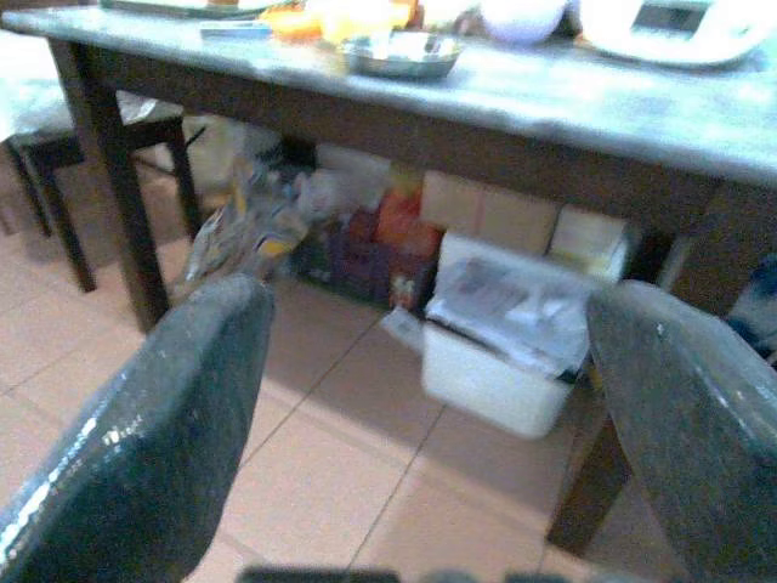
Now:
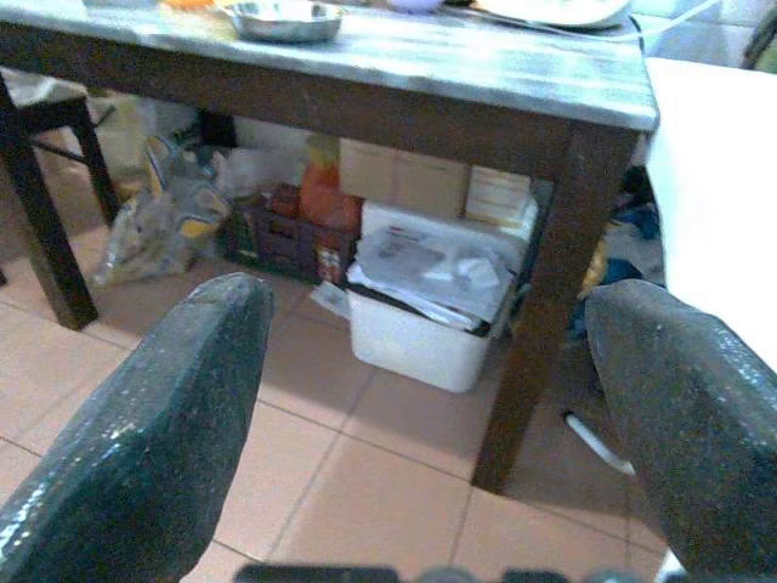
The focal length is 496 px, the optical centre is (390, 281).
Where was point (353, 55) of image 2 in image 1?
[469, 94]
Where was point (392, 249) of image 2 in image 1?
[473, 284]
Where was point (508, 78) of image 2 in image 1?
[640, 126]
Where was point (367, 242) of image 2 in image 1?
[446, 274]
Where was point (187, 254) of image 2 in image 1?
[263, 271]
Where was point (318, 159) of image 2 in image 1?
[400, 186]
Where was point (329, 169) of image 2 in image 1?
[411, 197]
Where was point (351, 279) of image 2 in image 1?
[429, 312]
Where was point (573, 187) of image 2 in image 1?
[708, 247]
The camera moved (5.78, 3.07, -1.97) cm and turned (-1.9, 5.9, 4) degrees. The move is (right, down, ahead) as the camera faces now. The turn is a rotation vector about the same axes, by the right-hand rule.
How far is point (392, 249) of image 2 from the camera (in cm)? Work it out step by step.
Match in image 1: (473, 284)
Lens distortion: small
Without the rotation = (473, 284) rotated by (1.9, -5.9, -4) degrees = (421, 264)
Parallax in x = 421 - 392 = 29 px
Pixels from centre = 421 - 390 = 31 px
Depth = (focal length * move right - pixels from centre * move ahead) / parallax = (496 * 5.78 - 31 * (-1.97)) / 29 = (2866.88 - (-61.07)) / 29 = 2927.95 / 29 = 101.0 cm
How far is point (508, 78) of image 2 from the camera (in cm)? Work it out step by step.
Match in image 1: (640, 126)
Lens distortion: small
Without the rotation = (640, 126) rotated by (1.9, -5.9, -4) degrees = (570, 100)
Parallax in x = 570 - 508 = 62 px
Pixels from centre = 570 - 390 = 180 px
Depth = (focal length * move right - pixels from centre * move ahead) / parallax = (496 * 5.78 - 180 * (-1.97)) / 62 = (2866.88 - (-354.6)) / 62 = 3221.48 / 62 = 52.0 cm
